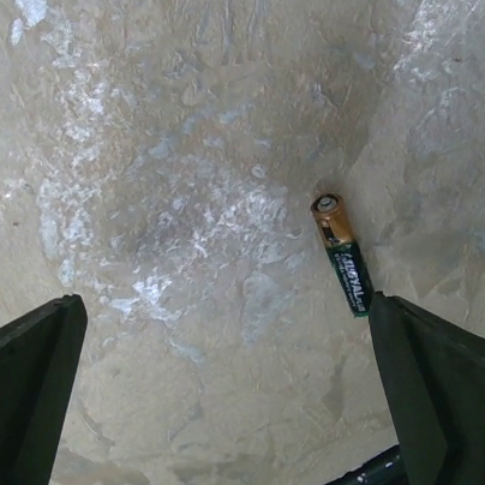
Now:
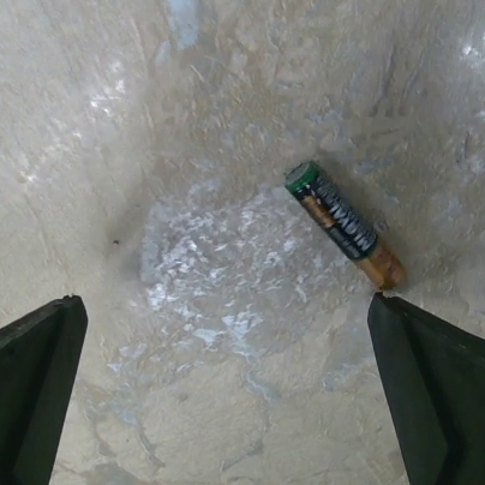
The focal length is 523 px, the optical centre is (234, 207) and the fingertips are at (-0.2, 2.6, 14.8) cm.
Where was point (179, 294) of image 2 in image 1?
[87, 268]
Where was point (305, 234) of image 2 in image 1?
[190, 190]
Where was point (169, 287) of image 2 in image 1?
[76, 262]
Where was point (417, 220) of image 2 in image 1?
[290, 160]
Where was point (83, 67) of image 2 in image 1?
out of view
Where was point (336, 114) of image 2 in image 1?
[191, 68]
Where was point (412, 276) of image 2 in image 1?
[301, 218]
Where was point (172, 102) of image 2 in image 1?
[36, 78]
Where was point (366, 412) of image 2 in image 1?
[291, 360]
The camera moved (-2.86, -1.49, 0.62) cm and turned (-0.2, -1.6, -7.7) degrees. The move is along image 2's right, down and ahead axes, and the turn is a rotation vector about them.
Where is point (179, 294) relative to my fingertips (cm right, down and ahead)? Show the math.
Match in image 1: (87, 268)
Lens distortion: small
With the camera's turn undone = (87, 268) rotated by (0.2, 1.6, 7.7) degrees = (96, 247)
Shift in x = 96 - 179 = -83 px
Pixels from centre = 96 - 234 = -138 px
Depth = (focal length · move right - pixels from centre · move ahead) / shift = (523 · (-2.86) - (-138) · 0.62) / (-83) = (-1495.78 - (-85.56)) / (-83) = -1410.22 / (-83) = 17.0 cm
Right of the camera = (x - centre x) · depth / focal length = (179 - 234) · 17.0 / 523 = -1.8 cm
Down from the camera = (y - centre y) · depth / focal length = (294 - 207) · 17.0 / 523 = 2.8 cm
Offset = (right, down, depth) - fingertips = (-1.8, 2.8, 17.0) - (-0.2, 2.6, 14.8) = (-1.6, 0.2, 2.2) cm
Would the fingertips close on that exact spot? maybe
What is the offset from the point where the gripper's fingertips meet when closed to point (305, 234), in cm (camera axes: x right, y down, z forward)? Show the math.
Match in image 1: (190, 190)
Lens distortion: small
With the camera's turn undone = (190, 190) rotated by (0.2, 1.6, 7.7) degrees = (207, 183)
Shift in x = 207 - 305 = -98 px
Pixels from centre = 207 - 234 = -27 px
Depth = (focal length · move right - pixels from centre · move ahead) / shift = (523 · (-2.86) - (-27) · 0.62) / (-98) = (-1495.78 - (-16.74)) / (-98) = -1479.04 / (-98) = 15.1 cm
Right of the camera = (x - centre x) · depth / focal length = (305 - 234) · 15.1 / 523 = 2.0 cm
Down from the camera = (y - centre y) · depth / focal length = (234 - 207) · 15.1 / 523 = 0.8 cm
Offset = (right, down, depth) - fingertips = (2.0, 0.8, 15.1) - (-0.2, 2.6, 14.8) = (2.2, -1.8, 0.3) cm
Would the fingertips close on that exact spot? no
